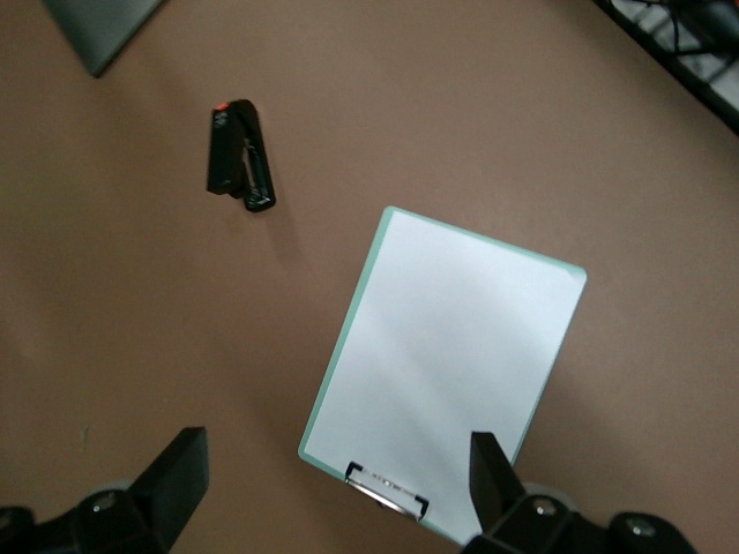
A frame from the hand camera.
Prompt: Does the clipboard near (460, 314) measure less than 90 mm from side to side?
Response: No

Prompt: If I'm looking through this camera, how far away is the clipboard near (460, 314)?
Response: About 0.47 m

